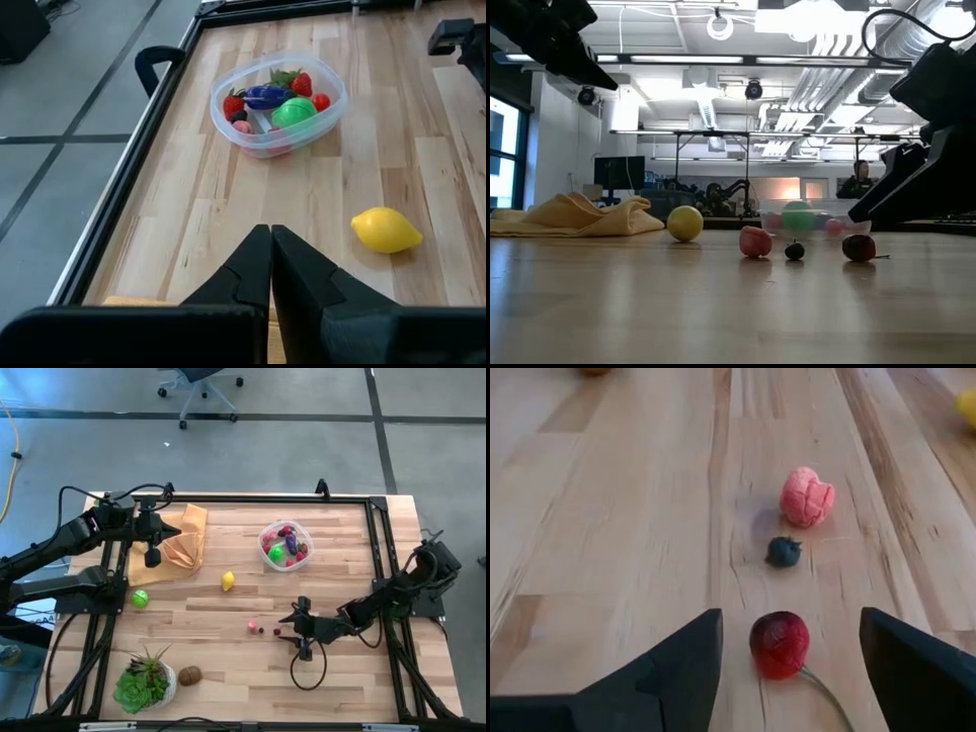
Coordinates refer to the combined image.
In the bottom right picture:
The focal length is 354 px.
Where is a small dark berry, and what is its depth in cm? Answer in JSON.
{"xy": [784, 552], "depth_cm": 16.1}
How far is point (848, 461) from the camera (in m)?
0.223
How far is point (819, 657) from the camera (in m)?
0.140
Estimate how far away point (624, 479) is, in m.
0.207
